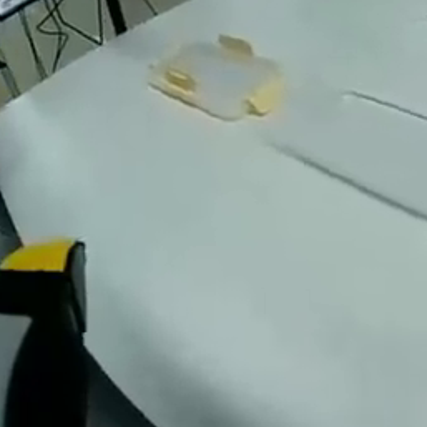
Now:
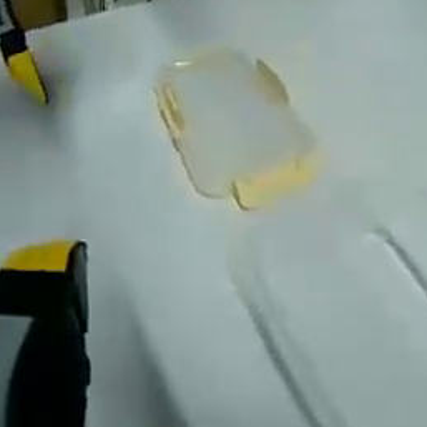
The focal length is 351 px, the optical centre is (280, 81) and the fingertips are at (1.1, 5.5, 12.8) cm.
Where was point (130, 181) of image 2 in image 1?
[172, 135]
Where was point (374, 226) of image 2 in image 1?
[345, 92]
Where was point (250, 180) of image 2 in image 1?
[255, 94]
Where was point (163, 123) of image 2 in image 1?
[172, 99]
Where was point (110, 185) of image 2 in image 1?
[159, 143]
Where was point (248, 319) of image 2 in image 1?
[300, 164]
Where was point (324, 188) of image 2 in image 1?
[302, 85]
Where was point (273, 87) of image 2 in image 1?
[237, 49]
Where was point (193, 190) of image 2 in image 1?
[217, 120]
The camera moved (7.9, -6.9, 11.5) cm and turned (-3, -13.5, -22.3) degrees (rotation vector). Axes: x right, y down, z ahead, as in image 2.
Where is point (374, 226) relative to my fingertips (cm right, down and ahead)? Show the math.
Match in image 1: (345, 92)
Lens distortion: too large to triangulate
Depth ≈ 23.2 cm
Right of the camera ≈ 6.8 cm
Down from the camera ≈ 10.5 cm
Offset = (right, down, depth) - fingertips = (6.8, 10.5, 23.2) - (1.1, 5.5, 12.8) = (5.7, 5.0, 10.4) cm
Is that point where the fingertips would close? no
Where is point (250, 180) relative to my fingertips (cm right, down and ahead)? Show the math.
Match in image 1: (255, 94)
Lens distortion: small
With the camera's turn undone = (255, 94) rotated by (3, 13.5, 22.3) degrees = (337, 82)
Shift in y = 82 - 180 = -98 px
Pixels from centre = 82 - 81 = 1 px
Depth = (focal length · move down - pixels from centre · move ahead) / shift = (351 · (-6.9) - 1 · 11.5) / (-98) = (-2421.9 - 11.5) / (-98) = -2433.4 / (-98) = 24.8 cm
Right of the camera ≈ -2.2 cm
Down from the camera ≈ 7.2 cm
Offset = (right, down, depth) - fingertips = (-2.2, 7.2, 24.8) - (1.1, 5.5, 12.8) = (-3.3, 1.7, 12.0) cm
Is that point where the fingertips would close? no
